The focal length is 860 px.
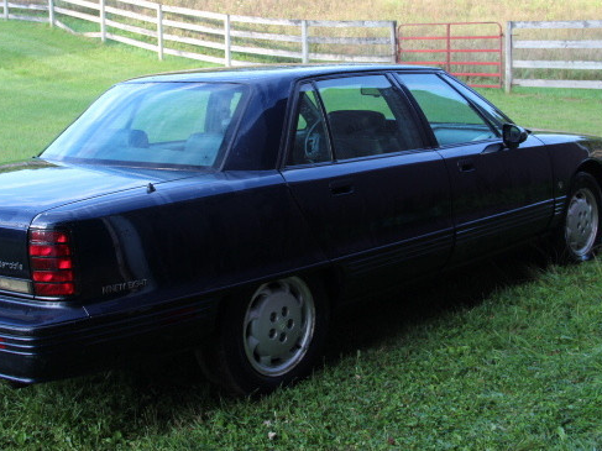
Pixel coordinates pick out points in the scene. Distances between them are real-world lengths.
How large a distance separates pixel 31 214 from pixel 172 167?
0.85 metres

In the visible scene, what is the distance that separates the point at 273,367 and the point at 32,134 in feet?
31.5

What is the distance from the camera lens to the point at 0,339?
9.83 feet

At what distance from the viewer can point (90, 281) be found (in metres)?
3.06

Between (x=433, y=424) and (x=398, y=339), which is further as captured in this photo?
(x=398, y=339)

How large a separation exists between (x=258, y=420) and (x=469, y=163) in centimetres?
193

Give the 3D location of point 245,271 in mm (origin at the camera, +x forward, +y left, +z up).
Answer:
(3522, 228, -187)

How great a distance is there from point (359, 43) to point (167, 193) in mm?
18615

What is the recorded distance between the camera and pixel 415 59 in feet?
71.1

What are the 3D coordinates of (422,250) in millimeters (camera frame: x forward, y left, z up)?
(4351, -605, -124)

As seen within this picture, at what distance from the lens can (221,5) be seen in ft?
101

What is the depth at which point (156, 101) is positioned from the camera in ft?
14.0

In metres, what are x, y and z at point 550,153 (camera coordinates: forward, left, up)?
(5.28, -1.50, 0.43)

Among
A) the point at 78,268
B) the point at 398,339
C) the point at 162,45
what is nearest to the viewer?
the point at 78,268

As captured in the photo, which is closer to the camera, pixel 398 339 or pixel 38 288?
pixel 38 288

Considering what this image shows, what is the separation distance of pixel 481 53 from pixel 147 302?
18.8m

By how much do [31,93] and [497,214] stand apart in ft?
48.8

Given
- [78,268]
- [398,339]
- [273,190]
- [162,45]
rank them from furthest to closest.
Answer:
1. [162,45]
2. [398,339]
3. [273,190]
4. [78,268]

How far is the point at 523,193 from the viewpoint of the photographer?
501 centimetres

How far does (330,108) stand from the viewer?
424 cm

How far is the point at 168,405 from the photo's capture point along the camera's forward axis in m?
3.70

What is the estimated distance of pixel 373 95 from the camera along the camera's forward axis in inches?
180

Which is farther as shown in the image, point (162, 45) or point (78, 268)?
point (162, 45)
